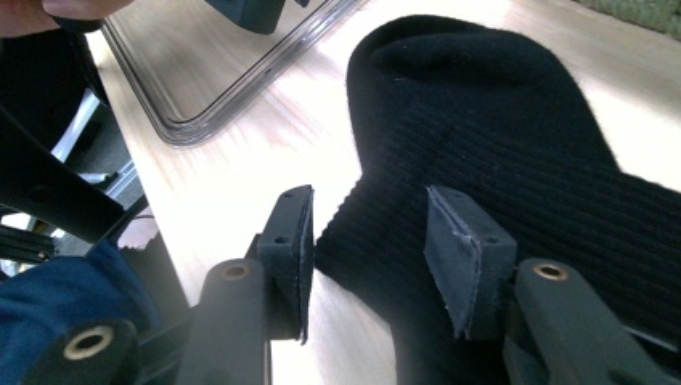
Operator: The spot at 582,24 farther than the spot at 546,204 by?
Robot: Approximately 0.026 meters.
Operator: please estimate depth for the spot at 389,146
Robot: Approximately 0.129 meters.
Operator: Order the spot at 481,31 and the spot at 259,69 by distance to the camera: which is closest?
Robot: The spot at 481,31.
